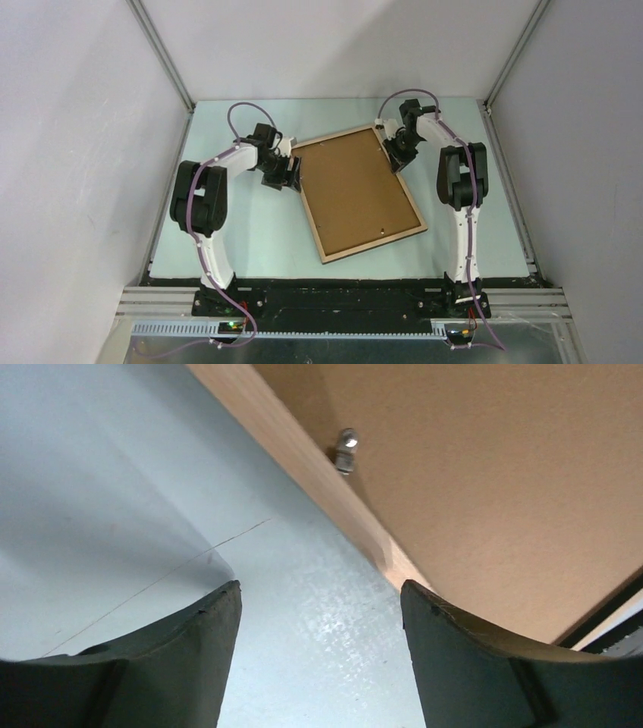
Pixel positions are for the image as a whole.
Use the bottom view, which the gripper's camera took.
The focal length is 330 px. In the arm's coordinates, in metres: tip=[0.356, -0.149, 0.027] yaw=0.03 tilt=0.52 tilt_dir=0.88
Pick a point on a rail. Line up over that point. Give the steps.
Rail: pixel (303, 448)
Going straight down, the gripper lands at: (308, 568)
Error right in the image: about -0.003 m
Error up in the image: about 0.061 m
Image right, in the arm's axes = (cos(yaw), sin(yaw)) = (cos(0.03), sin(0.03)) = (1.000, 0.030)
Image up, in the arm's axes = (-sin(yaw), cos(yaw)) = (-0.030, 1.000)
Move = error right * image right + error up * image up = -0.003 * (1.000, 0.030) + 0.061 * (-0.030, 1.000) = (-0.005, 0.061) m
New position = tip + move = (0.356, -0.149) + (-0.005, 0.061) = (0.351, -0.088) m
Length of the move = sqrt((-0.005)^2 + 0.061^2) = 0.061 m
Lined up before moving (within 0.02 m)? 0.061 >= 0.02, so no
